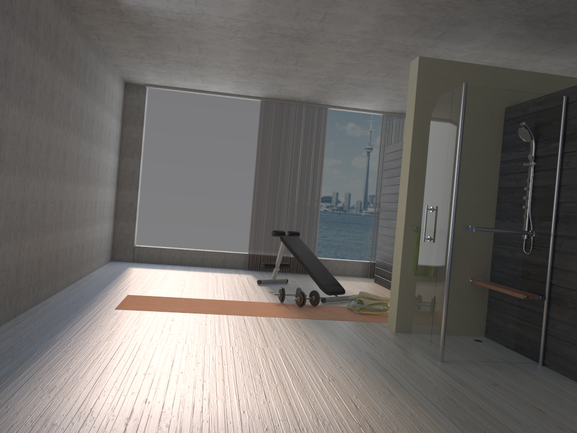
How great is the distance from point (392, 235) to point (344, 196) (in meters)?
31.0

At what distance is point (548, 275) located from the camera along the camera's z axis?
3.83 m

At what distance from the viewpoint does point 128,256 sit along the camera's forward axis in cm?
781

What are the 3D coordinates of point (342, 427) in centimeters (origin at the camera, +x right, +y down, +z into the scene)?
(27, 103, 245)

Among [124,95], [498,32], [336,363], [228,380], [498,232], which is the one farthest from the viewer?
[124,95]

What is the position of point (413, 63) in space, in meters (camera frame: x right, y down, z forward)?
(1.16, -1.41, 4.62)

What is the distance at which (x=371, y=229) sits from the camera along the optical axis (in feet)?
122

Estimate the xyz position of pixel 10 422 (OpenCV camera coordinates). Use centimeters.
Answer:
(-123, 91, 221)

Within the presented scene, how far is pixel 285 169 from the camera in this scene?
8.07 meters

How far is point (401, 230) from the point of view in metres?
4.59

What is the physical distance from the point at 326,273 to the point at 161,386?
141 inches

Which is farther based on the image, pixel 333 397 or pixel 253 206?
pixel 253 206

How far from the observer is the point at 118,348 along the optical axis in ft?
11.1

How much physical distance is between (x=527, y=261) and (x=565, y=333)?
1.87 ft

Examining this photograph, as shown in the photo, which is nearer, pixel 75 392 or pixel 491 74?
pixel 75 392

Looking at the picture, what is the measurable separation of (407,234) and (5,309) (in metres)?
3.35

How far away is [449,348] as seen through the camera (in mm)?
3722

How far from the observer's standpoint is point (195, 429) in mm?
2292

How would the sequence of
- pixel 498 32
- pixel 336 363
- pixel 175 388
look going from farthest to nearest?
pixel 498 32 > pixel 336 363 > pixel 175 388

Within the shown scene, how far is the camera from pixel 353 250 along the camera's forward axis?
37.8 metres

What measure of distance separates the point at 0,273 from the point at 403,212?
10.9 ft

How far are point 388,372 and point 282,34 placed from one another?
133 inches

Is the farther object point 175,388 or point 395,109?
point 395,109
